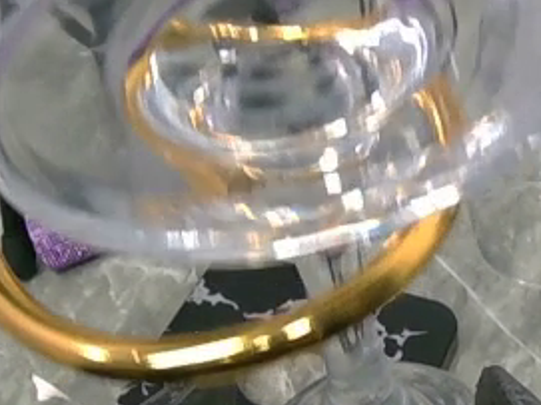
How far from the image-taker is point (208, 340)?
0.078 metres

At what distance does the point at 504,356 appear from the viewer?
37.4 centimetres

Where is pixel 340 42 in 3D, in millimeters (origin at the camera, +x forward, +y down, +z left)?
(100, -20, -9)

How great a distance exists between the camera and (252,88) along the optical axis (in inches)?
3.86

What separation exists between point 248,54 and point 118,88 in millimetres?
16

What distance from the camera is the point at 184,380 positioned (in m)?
0.078

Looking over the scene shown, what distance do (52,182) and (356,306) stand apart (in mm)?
34

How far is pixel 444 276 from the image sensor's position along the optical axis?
41.8cm

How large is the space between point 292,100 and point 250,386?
29.6 centimetres

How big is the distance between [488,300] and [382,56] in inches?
12.88

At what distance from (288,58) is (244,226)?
0.095 ft

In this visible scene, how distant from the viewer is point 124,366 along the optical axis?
0.077 meters

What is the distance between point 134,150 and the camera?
9.1cm

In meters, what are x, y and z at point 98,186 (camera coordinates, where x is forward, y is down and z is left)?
(0.086, -0.001, 0.018)

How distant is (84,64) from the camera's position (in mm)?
101

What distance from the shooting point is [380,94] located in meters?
0.093

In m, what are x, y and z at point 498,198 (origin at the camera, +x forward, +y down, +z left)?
(0.452, -0.003, -0.134)

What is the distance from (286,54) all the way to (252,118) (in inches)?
0.45
